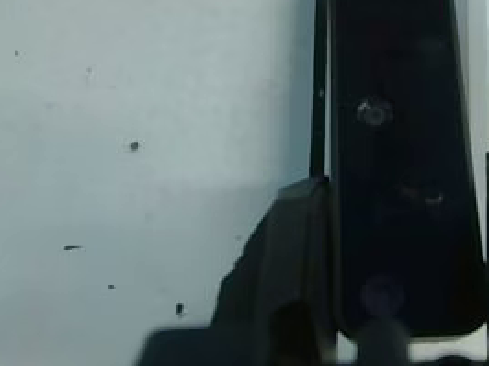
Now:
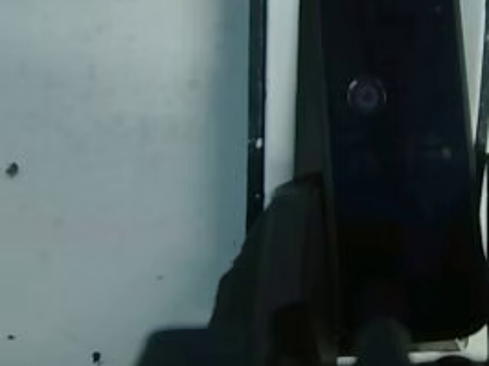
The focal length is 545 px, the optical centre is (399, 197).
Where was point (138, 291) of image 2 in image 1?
[220, 251]
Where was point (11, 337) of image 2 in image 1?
[111, 288]
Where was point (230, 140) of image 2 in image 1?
[300, 127]
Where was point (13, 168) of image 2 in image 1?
[135, 145]
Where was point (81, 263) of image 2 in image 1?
[176, 225]
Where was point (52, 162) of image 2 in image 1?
[164, 143]
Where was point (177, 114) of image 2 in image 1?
[260, 107]
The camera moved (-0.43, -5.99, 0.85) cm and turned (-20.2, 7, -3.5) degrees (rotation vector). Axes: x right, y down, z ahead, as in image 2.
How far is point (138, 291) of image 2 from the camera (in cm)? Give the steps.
In image 1: (220, 251)
Lens distortion: small
Without the rotation = (220, 251) rotated by (20.2, -7, 3.5) degrees = (138, 39)
Shift in y = 39 − 291 = -252 px
Pixels from centre = 39 − 197 = -158 px
Depth = (focal length × move down − pixels from centre × move ahead) / shift = (545 × (-5.99) − (-158) × 0.85) / (-252) = (-3264.55 − (-134.3)) / (-252) = -3130.25 / (-252) = 12.4 cm
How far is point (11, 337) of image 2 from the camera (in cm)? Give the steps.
In image 1: (111, 288)
Lens distortion: small
Without the rotation = (111, 288) rotated by (20.2, -7, 3.5) degrees = (16, 71)
Shift in y = 71 − 337 = -266 px
Pixels from centre = 71 − 197 = -126 px
Depth = (focal length × move down − pixels from centre × move ahead) / shift = (545 × (-5.99) − (-126) × 0.85) / (-266) = (-3264.55 − (-107.1)) / (-266) = -3157.45 / (-266) = 11.9 cm
